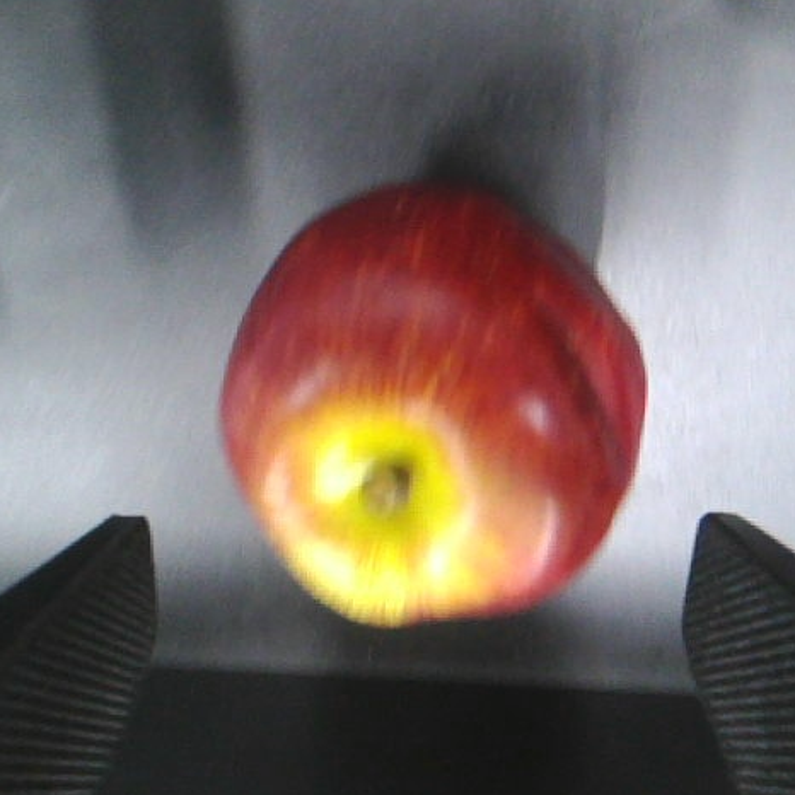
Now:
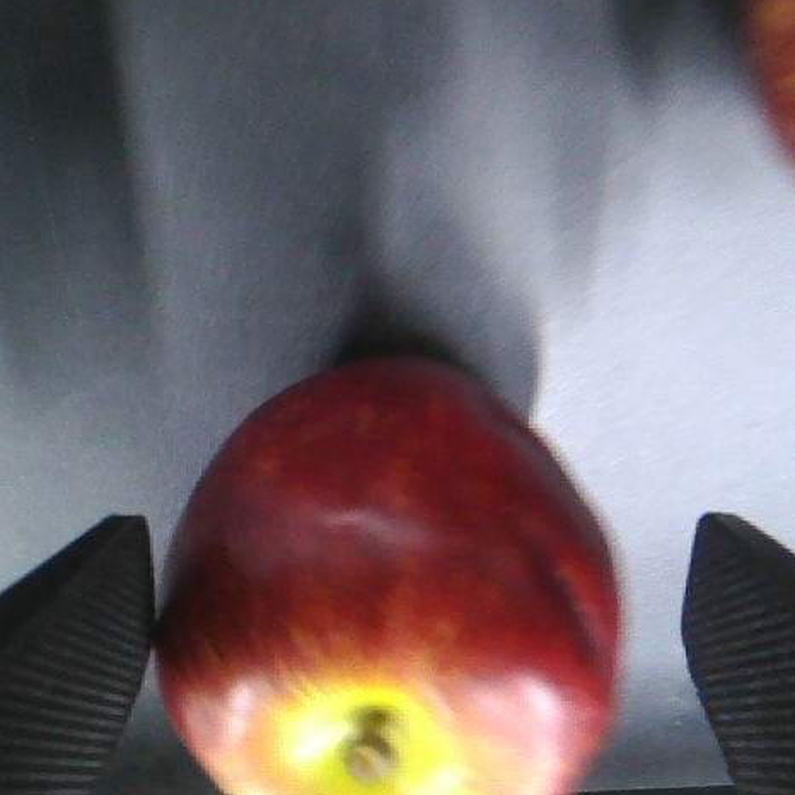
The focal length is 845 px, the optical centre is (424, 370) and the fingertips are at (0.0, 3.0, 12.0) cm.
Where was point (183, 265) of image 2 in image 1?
[274, 118]
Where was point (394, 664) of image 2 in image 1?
[404, 393]
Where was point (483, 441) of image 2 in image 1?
[507, 228]
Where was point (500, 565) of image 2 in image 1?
[505, 316]
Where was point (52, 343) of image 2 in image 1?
[166, 203]
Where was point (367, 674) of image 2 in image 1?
[380, 400]
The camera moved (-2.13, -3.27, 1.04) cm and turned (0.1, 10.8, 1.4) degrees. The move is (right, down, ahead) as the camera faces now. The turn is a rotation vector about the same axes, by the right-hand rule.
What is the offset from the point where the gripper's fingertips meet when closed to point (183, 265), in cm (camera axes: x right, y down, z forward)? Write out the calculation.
Same point in image 1: (274, 118)
Lens distortion: small
Corrected for the turn = (274, 118) rotated by (-0.1, -10.8, -1.4) degrees = (95, 112)
Disparity in y = 112 - 265 = -153 px
Pixels from centre = 112 - 370 = -258 px
Depth = (focal length × move down - pixels from centre × move ahead) / disparity = (845 × (-3.27) - (-258) × 1.04) / (-153) = (-2763.15 - (-268.32)) / (-153) = -2494.83 / (-153) = 16.3 cm
Right of the camera = (x - centre x) × depth / focal length = (183 - 424) × 16.3 / 845 = -4.6 cm
Down from the camera = (y - centre y) × depth / focal length = (265 - 370) × 16.3 / 845 = -2.0 cm
From the fingertips = (right, down, depth) - fingertips = (-4.6, -2.0, 16.3) - (0.0, 3.0, 12.0) = (-4.6, -5.0, 4.3) cm
Would closing now pinch that exact spot? no
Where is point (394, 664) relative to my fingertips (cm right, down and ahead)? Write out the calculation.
Same point in image 1: (404, 393)
Lens distortion: small
Corrected for the turn = (404, 393) rotated by (-0.1, -10.8, -1.4) degrees = (243, 397)
Disparity in y = 397 - 664 = -267 px
Pixels from centre = 397 - 370 = 27 px
Depth = (focal length × move down - pixels from centre × move ahead) / disparity = (845 × (-3.27) - 27 × 1.04) / (-267) = (-2763.15 - 28.08) / (-267) = -2791.23 / (-267) = 10.5 cm
Right of the camera = (x - centre x) × depth / focal length = (394 - 424) × 10.5 / 845 = -0.4 cm
Down from the camera = (y - centre y) × depth / focal length = (664 - 370) × 10.5 / 845 = 3.7 cm
From the fingertips = (right, down, depth) - fingertips = (-0.4, 3.7, 10.5) - (0.0, 3.0, 12.0) = (-0.4, 0.7, -1.5) cm
Would closing now pinch that exact spot? yes
